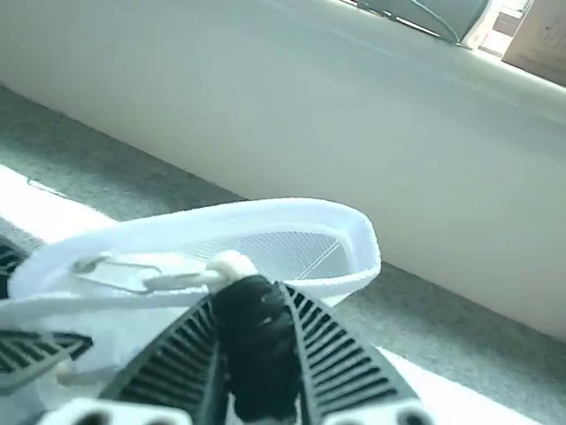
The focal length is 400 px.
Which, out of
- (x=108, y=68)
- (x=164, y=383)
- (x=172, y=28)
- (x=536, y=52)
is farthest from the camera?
(x=108, y=68)

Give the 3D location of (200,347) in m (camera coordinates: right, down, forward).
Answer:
(-0.022, 0.032, 0.096)

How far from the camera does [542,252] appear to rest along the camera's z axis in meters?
0.458

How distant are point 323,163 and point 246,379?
0.416 metres

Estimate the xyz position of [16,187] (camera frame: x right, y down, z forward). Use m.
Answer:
(-0.293, -0.027, 0.423)

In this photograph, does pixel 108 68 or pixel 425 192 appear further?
pixel 108 68

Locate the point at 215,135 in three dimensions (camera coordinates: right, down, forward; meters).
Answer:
(-0.102, -0.103, 0.528)

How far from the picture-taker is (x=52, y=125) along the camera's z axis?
1.836 ft

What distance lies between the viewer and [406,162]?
18.32 inches

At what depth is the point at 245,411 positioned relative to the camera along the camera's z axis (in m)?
0.097

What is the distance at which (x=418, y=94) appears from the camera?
0.427 metres

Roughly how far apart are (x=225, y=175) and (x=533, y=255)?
39.3cm

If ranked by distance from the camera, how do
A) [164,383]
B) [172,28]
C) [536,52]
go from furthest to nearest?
1. [172,28]
2. [536,52]
3. [164,383]

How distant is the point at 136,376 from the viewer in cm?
8.2

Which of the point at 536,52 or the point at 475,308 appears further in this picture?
the point at 475,308

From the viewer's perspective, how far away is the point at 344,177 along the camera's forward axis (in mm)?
497

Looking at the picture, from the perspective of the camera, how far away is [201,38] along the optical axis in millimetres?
477

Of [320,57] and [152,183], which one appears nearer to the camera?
[320,57]

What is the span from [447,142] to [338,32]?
6.55 inches

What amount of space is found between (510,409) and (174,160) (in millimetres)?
489

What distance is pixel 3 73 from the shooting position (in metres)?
0.597

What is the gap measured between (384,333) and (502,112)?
0.254 m

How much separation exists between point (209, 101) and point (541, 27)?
37.9 cm
